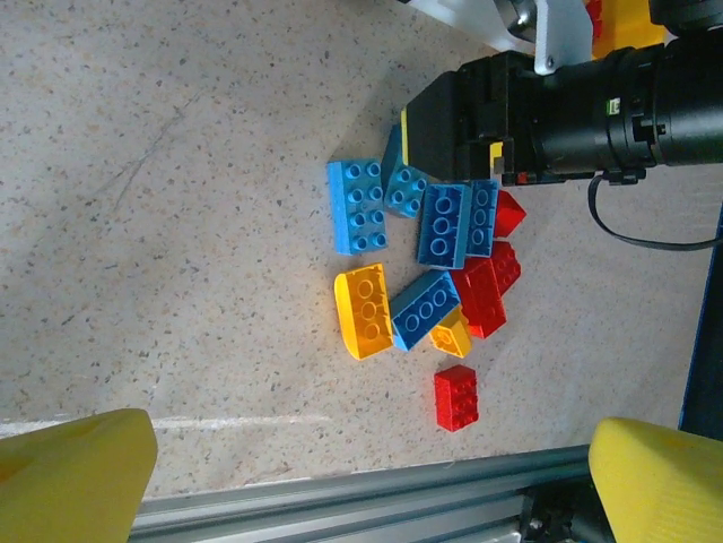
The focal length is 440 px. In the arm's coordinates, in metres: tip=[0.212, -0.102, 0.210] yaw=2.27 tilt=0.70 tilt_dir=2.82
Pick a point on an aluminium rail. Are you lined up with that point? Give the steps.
Aluminium rail: pixel (340, 510)
Spot straight below the gripper: (170, 294)
Gap right in the image: about 0.117 m
Gap up in the image: about -0.186 m
Image right, in the arm's axes = (cos(yaw), sin(yaw)) = (cos(2.27), sin(2.27)) = (-0.644, 0.765)
Image up, in the arm's axes = (-sin(yaw), cos(yaw)) = (-0.765, -0.644)
Move = gap right * image right + gap up * image up = 0.117 * (-0.644, 0.765) + (-0.186) * (-0.765, -0.644) = (0.067, 0.209) m
Target = tip + move = (0.212, -0.102) + (0.067, 0.209) = (0.279, 0.107) m
Length of the move = sqrt(0.067^2 + 0.209^2) = 0.219 m
Lined up (within 0.02 m)? 0.219 >= 0.02, so no
